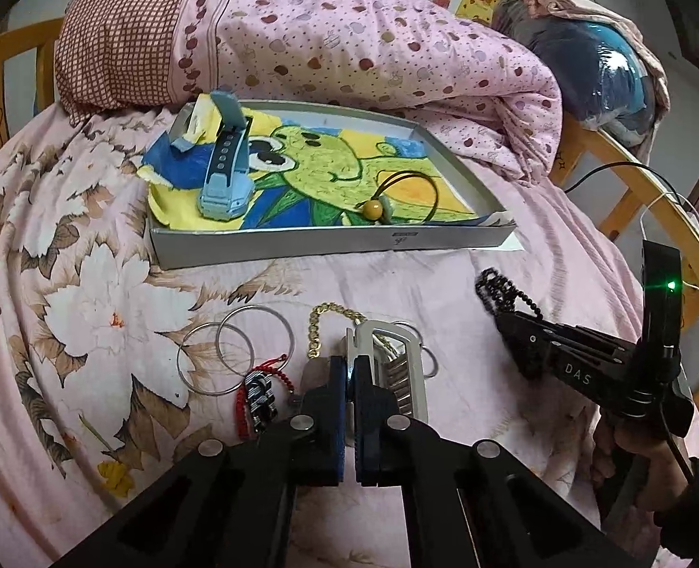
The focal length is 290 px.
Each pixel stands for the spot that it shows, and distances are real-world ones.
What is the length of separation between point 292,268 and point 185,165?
165 millimetres

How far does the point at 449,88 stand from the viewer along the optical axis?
35.1cm

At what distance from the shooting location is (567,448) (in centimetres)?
15.3

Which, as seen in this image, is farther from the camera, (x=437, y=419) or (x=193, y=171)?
(x=193, y=171)

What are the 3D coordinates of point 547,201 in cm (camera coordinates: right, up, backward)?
(39.1, 16.5, -46.5)

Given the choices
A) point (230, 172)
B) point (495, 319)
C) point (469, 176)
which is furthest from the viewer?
point (469, 176)

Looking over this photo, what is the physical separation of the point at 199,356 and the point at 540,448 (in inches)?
9.41

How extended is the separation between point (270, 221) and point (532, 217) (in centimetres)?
40.0

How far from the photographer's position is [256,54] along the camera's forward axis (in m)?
0.266

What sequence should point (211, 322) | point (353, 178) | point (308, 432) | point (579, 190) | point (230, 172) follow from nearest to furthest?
1. point (308, 432)
2. point (211, 322)
3. point (230, 172)
4. point (353, 178)
5. point (579, 190)

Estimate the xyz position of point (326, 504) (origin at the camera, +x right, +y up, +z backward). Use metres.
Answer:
(-0.010, -0.102, -0.107)

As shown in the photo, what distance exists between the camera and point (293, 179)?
271 millimetres

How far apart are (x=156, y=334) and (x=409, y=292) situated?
175 mm

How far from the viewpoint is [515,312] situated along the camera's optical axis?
21.9cm

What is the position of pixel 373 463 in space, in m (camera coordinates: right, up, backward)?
(0.006, -0.043, -0.061)

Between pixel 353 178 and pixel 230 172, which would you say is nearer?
pixel 230 172

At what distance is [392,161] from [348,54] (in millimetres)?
159

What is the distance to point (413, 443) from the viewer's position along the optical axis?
2.51 inches

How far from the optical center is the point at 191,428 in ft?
0.375

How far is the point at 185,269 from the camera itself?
0.569ft

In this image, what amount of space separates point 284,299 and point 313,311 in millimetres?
20

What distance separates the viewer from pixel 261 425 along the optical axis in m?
0.124

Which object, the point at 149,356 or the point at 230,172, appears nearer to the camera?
the point at 149,356
